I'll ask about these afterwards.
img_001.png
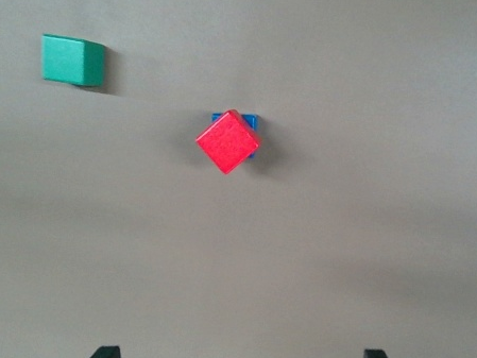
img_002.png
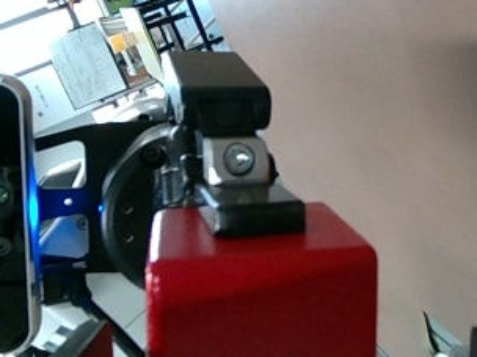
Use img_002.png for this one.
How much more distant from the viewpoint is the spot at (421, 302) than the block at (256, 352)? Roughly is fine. 27 in
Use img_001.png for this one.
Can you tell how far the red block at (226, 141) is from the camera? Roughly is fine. 17 in
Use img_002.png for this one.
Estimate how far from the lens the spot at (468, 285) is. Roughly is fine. 27 in
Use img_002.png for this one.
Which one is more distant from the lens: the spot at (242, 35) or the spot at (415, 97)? the spot at (242, 35)
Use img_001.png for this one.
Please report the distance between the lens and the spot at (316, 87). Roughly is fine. 20 in
